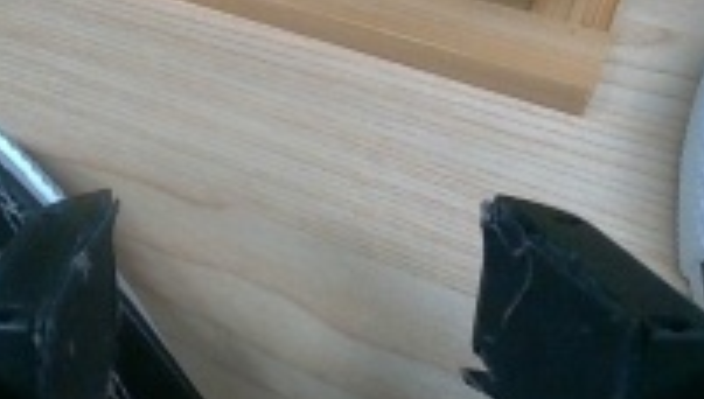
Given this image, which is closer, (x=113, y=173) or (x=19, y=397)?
(x=19, y=397)

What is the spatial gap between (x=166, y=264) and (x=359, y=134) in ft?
0.193

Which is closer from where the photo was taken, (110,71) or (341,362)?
(341,362)

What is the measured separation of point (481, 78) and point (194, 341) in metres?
0.100

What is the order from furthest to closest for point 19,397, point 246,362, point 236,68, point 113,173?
point 236,68, point 113,173, point 246,362, point 19,397

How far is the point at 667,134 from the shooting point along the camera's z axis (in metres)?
0.201

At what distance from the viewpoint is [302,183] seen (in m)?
0.187

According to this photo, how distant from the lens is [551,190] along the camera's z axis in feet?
0.622

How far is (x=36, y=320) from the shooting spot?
6.7 centimetres

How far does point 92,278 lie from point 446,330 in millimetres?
98

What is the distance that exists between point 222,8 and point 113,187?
65mm

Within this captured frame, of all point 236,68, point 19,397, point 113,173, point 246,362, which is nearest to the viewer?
point 19,397

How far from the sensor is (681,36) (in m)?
0.219

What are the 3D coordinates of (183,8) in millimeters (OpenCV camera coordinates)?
(-49, -55, 217)

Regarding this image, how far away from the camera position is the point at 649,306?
7.7cm

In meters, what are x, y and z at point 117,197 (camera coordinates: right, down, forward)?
(-0.058, 0.000, 0.181)

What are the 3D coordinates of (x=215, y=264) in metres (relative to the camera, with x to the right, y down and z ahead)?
(-0.032, 0.015, 0.173)

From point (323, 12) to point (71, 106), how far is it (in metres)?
0.072

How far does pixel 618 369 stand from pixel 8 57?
18.5 cm

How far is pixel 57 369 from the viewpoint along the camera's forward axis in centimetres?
7.0

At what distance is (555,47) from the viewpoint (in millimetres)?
201

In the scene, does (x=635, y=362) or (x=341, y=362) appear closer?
(x=635, y=362)

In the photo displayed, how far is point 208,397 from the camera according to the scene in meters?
0.156
